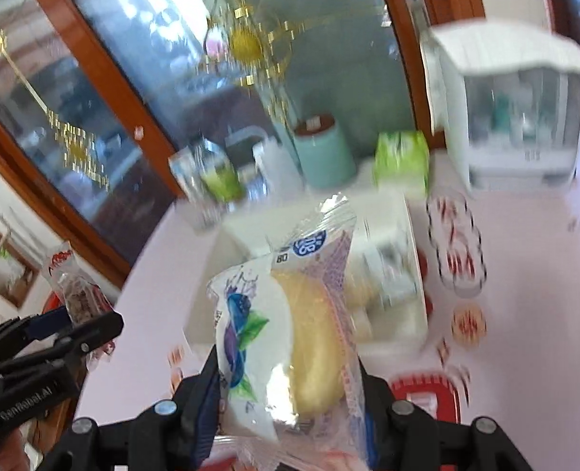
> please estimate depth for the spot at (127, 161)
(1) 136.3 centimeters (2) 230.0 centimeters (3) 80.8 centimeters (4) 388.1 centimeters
(3) 80.8 centimeters
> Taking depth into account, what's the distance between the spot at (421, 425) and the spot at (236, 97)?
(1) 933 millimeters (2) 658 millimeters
(2) 658 millimeters
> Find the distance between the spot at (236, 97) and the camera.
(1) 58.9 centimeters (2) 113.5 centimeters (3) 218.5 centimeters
(1) 58.9 centimeters
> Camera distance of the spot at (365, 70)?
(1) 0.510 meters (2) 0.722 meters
(1) 0.510 meters
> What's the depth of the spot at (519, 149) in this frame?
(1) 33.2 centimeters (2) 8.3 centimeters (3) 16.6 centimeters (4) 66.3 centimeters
(1) 33.2 centimeters
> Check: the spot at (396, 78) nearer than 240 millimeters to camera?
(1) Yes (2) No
(2) No
